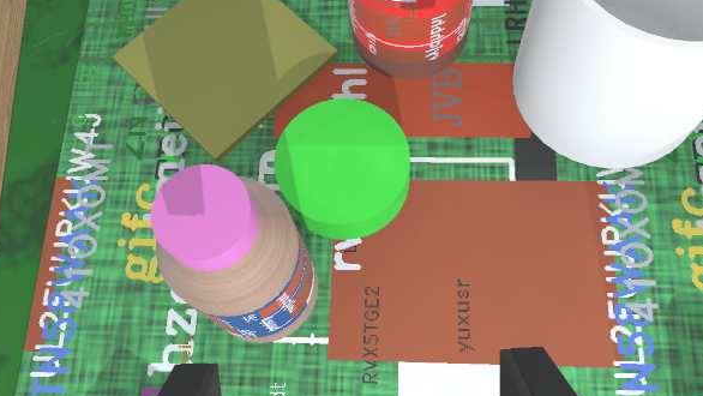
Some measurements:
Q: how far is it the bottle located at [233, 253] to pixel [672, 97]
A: 162 millimeters
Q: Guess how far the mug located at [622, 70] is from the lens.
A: 243 millimeters
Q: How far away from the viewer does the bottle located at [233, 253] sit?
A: 211 millimeters
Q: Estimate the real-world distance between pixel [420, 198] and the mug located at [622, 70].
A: 104 millimeters
